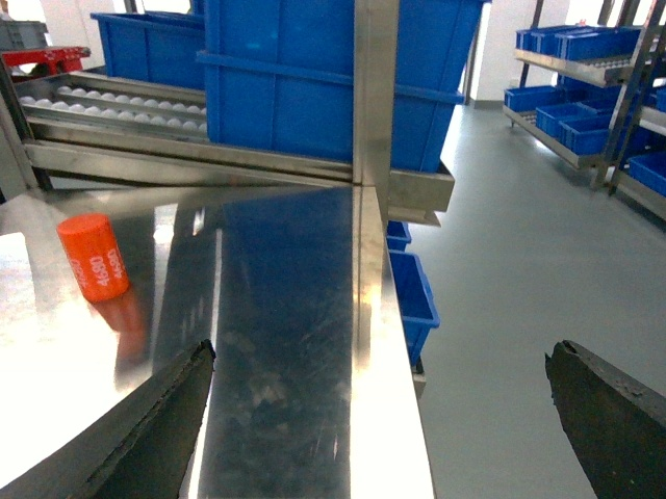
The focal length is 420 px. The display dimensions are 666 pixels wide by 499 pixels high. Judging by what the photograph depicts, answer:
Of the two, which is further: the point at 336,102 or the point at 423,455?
the point at 336,102

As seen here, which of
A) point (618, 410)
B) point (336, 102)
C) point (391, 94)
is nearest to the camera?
point (618, 410)

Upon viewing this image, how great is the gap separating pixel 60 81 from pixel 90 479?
1.30 m

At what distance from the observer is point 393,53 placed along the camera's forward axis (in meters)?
0.62

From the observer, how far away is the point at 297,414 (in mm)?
316

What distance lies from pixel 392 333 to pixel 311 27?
556mm

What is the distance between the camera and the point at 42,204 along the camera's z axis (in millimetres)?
673

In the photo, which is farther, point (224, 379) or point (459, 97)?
point (459, 97)

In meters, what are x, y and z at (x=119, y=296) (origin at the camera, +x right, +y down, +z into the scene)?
(-0.239, 0.042, 0.448)

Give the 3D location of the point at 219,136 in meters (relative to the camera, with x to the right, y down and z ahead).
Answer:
(-0.232, -0.235, 0.800)

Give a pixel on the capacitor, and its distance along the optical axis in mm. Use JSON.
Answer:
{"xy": [95, 259], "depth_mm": 418}

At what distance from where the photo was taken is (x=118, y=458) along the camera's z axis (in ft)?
0.22

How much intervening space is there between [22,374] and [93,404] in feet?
0.27

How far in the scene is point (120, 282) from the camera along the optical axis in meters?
0.45

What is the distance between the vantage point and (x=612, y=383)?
7.9 cm

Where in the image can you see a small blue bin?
[411, 296]

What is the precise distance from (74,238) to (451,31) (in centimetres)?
63.5

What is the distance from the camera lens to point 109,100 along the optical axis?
103.0cm

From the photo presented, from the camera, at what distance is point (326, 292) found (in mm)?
459
